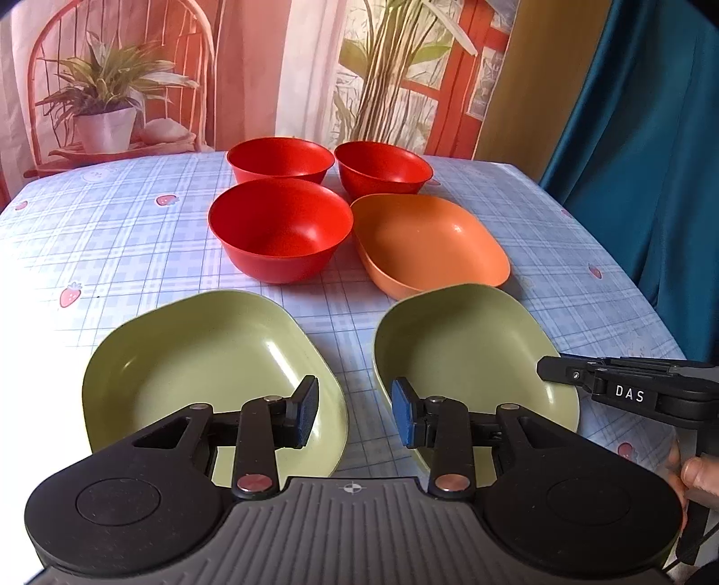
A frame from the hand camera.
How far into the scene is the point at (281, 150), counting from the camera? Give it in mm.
384 mm

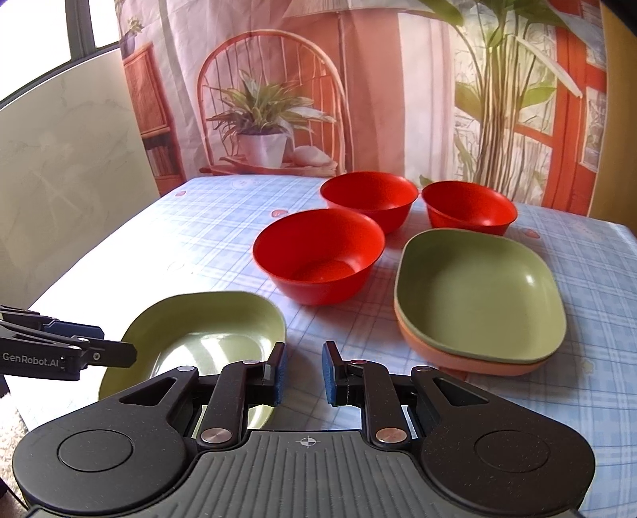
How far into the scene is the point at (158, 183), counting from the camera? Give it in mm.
1011 mm

